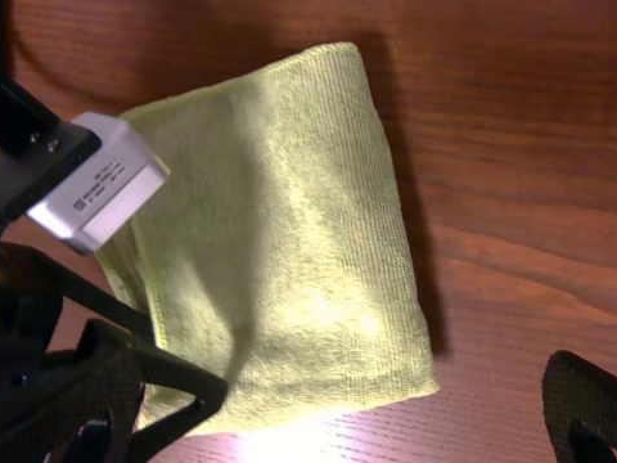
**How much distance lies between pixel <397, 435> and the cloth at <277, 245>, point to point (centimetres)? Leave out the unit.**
12

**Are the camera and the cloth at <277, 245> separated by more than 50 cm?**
no

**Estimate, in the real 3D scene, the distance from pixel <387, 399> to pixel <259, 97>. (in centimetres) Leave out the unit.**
16

